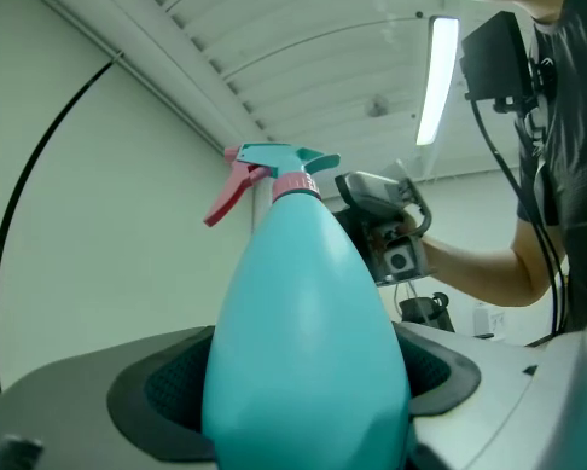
Query: depth from camera for the surface at x=464, y=219
a: 1.80 m
b: 0.90 m
Result: a
Query: Which would the camera see as farther away: the surface at x=401, y=111 or the surface at x=167, y=141?
a: the surface at x=167, y=141
b: the surface at x=401, y=111
Result: b
Query: Let me know the depth of the surface at x=291, y=115.
a: 6.11 m
b: 3.20 m
c: 1.67 m
Result: c
Query: What's the distance to the surface at x=268, y=91 from the camera position?
a: 1.42 m
b: 0.73 m
Result: a
